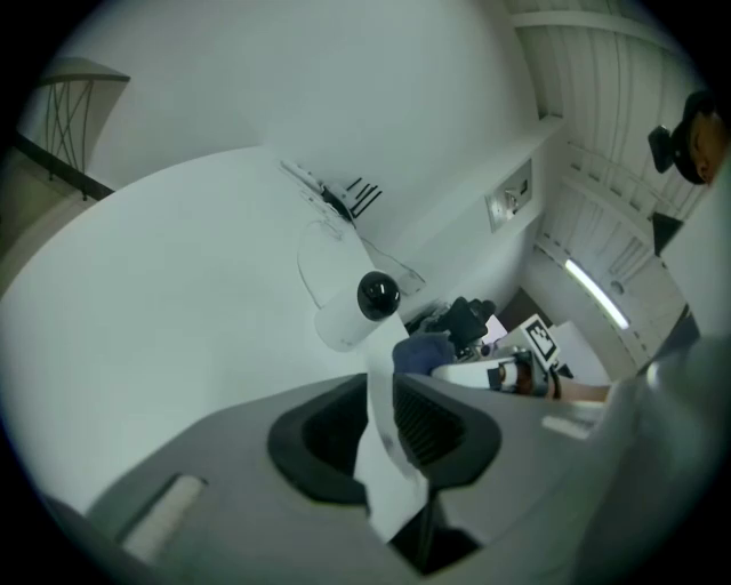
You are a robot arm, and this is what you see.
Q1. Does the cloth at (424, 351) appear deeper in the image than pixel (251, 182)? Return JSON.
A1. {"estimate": false}

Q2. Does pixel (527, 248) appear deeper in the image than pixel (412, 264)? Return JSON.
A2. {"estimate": true}

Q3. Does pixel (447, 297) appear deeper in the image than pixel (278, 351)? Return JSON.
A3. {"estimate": true}

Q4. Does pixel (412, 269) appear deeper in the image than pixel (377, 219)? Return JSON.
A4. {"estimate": true}

